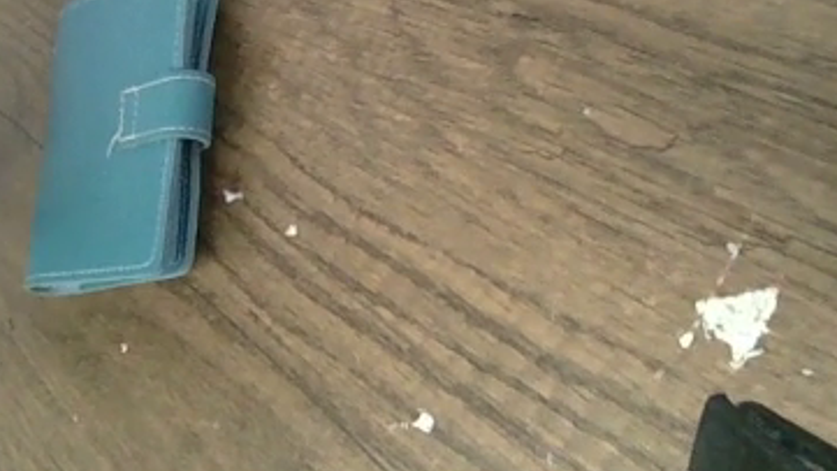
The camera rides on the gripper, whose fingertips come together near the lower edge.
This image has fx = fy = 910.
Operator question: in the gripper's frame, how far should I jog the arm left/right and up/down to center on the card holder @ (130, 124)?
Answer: The in-plane displacement from the gripper axis to the card holder @ (130, 124) amounts to 2.3 inches left and 1.9 inches down.
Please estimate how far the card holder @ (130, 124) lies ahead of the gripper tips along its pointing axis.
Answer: Along where the gripper points, the separation between its tips and the card holder @ (130, 124) is 7.4 inches.
